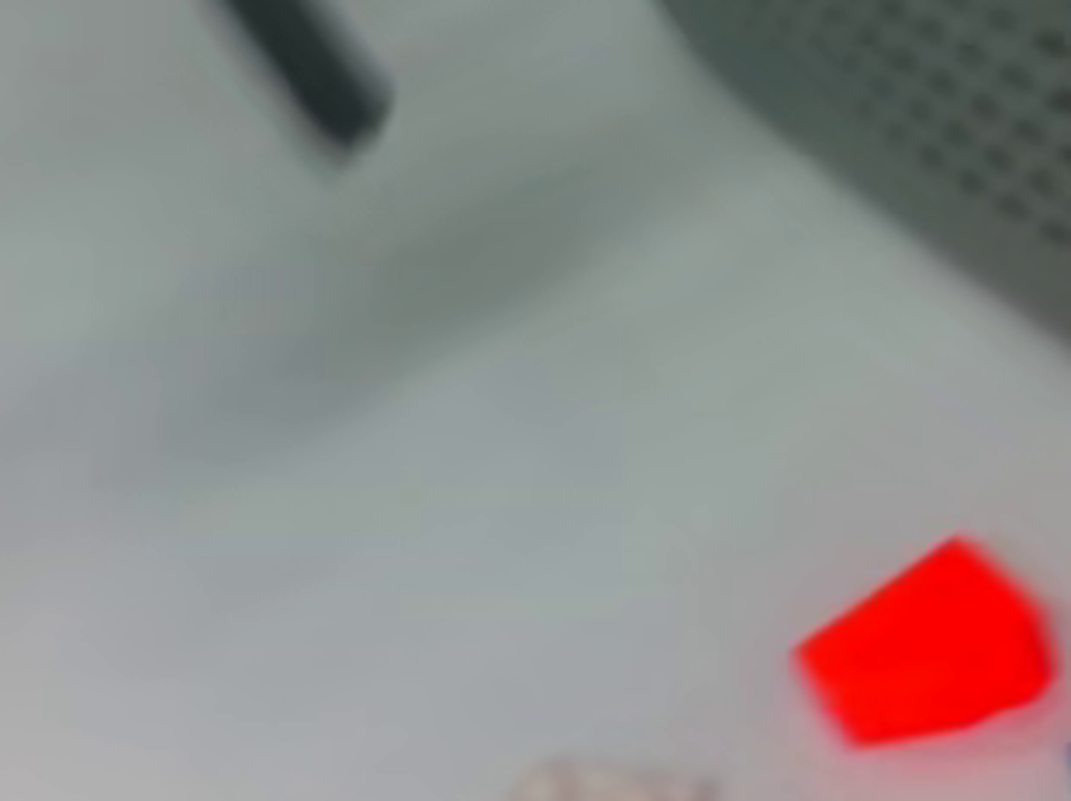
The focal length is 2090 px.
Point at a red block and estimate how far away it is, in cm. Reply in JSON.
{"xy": [927, 643], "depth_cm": 30.3}
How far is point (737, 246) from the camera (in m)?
0.404
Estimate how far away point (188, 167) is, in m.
0.507
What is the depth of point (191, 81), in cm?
53.8
